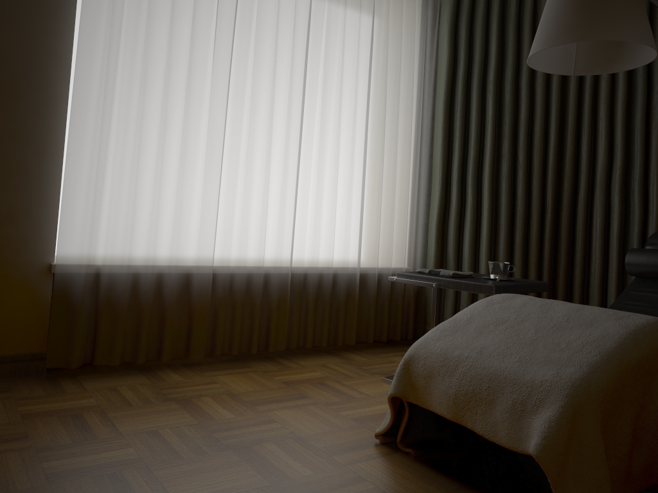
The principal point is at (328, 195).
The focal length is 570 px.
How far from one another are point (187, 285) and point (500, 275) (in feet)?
4.86

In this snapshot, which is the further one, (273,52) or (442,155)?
(442,155)

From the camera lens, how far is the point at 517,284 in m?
2.45

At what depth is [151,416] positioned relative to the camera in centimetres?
202

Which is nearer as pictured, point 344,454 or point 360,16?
point 344,454

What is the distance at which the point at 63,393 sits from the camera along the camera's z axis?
2.21 meters

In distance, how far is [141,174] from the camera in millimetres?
2614

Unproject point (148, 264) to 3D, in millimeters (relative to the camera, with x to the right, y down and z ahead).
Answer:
(-828, 318, 2597)

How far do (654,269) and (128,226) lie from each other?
2.34 meters

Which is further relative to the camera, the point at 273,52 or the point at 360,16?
the point at 360,16

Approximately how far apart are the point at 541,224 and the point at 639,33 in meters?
1.76

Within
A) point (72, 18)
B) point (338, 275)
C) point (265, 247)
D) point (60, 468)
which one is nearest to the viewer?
point (60, 468)

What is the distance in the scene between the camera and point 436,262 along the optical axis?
3.55 m

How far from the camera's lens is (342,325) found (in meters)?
3.22

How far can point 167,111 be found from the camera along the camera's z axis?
266 centimetres

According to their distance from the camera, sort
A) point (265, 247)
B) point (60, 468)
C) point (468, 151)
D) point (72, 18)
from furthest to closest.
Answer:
point (468, 151)
point (265, 247)
point (72, 18)
point (60, 468)

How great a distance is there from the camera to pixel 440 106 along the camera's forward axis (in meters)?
3.59

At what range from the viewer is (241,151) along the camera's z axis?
2.91m

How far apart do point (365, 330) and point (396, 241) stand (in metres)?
0.58

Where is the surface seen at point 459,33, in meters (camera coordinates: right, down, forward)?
(0.83, -1.03, 3.60)

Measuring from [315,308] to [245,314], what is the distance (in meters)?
0.43

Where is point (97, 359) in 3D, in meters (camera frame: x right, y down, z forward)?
(-1.02, 0.72, 2.49)

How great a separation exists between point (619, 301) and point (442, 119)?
1.52 metres
